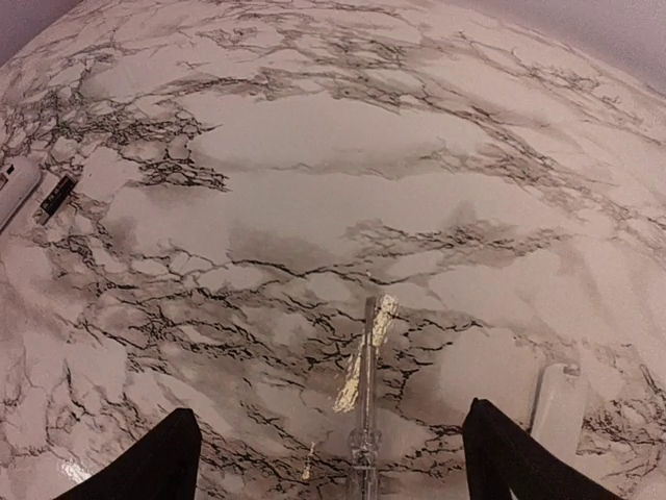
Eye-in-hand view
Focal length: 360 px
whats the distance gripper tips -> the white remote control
27.5 cm
